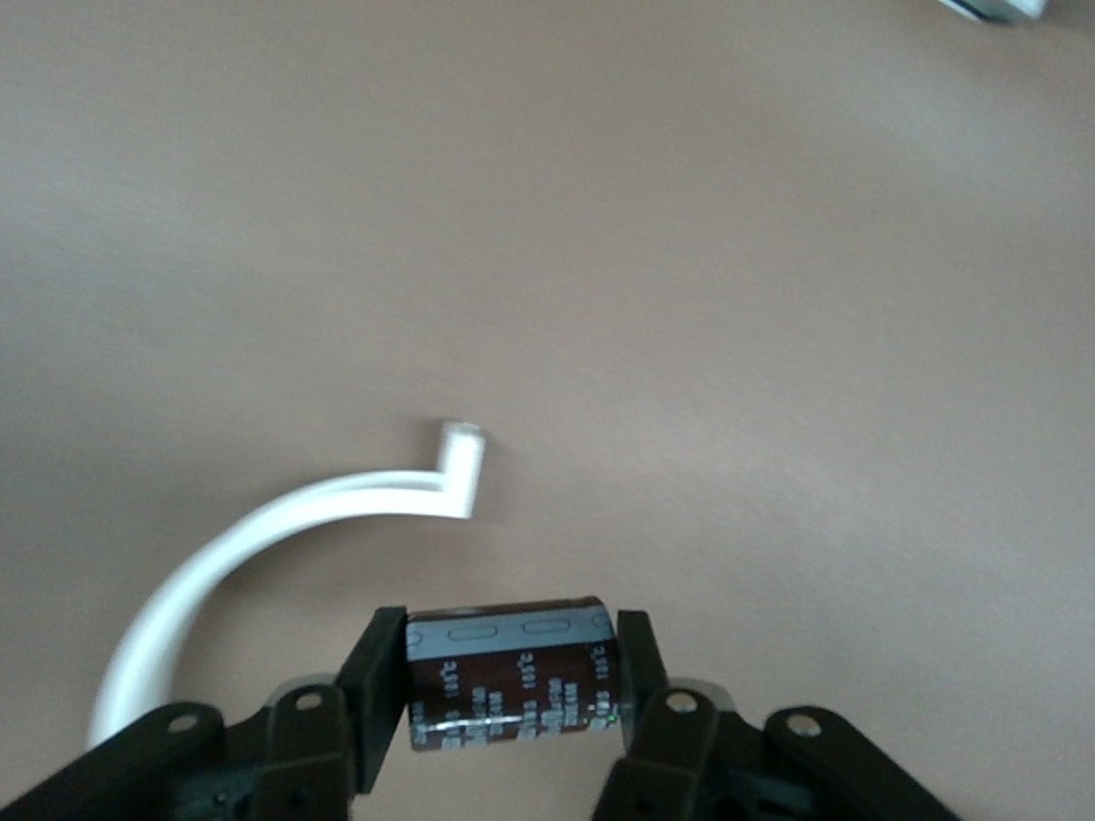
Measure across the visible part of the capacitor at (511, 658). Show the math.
Real size: about 2.8 cm
Opposite edges: (507, 606), (518, 737)
Size in the image = sqrt((518 - 507)^2 + (737 - 606)^2) = 131 px
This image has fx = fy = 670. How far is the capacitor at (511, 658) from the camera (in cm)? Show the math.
Distance = focal length * real size / size in the image = 670 * 2.8 / 131 = 14.3 cm
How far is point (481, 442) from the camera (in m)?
0.221
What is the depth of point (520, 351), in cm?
22.3
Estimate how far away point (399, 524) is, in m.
0.216
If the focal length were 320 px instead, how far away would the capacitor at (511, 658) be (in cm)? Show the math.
Distance = focal length * real size / size in the image = 320 * 2.8 / 131 = 6.8 cm
